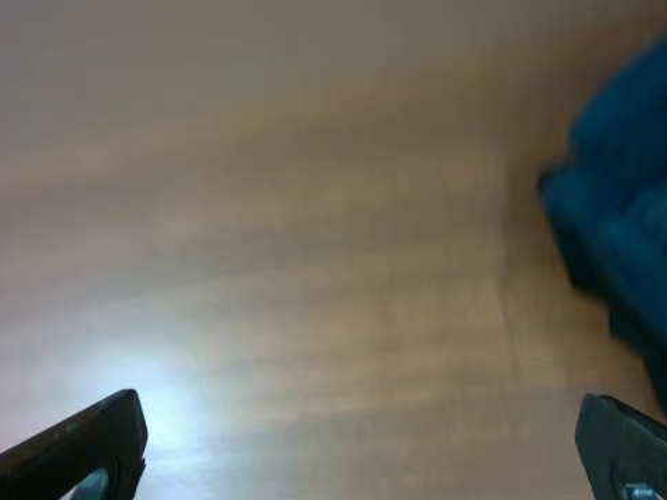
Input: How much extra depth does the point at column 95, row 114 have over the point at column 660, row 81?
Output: 25.0 centimetres.
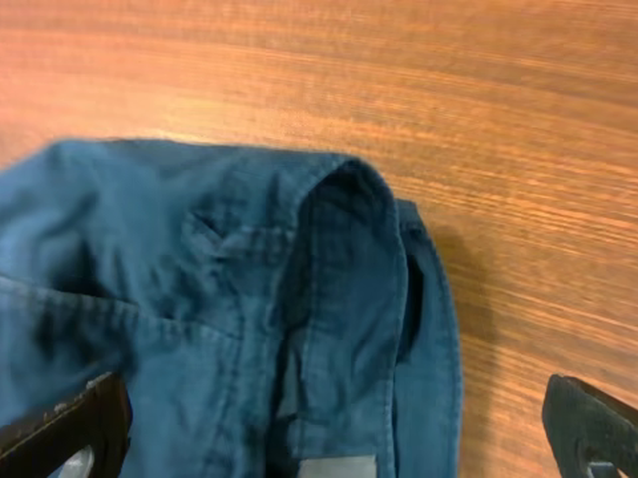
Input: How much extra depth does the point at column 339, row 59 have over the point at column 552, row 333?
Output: 8.5 centimetres.
